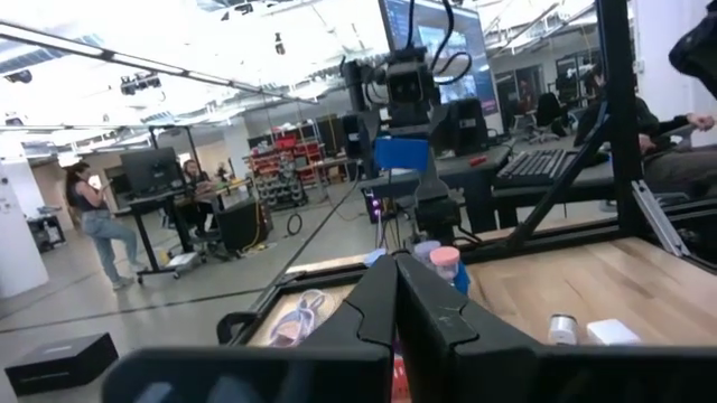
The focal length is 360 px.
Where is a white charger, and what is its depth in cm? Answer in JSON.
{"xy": [608, 331], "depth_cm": 40.2}
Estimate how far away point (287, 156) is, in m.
5.242
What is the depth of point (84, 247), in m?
5.535
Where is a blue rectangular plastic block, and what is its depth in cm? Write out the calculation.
Pixel: (401, 152)
Edges: (374, 152), (428, 155)
Span in the image = √((428 - 374)² + (155 - 152)²) = 54 px
True span ≈ 6.2 cm
Distance from the camera = focal length · true span / span in the image = 360 · 6.2 / 54 = 41.3 cm
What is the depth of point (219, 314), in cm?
280.6
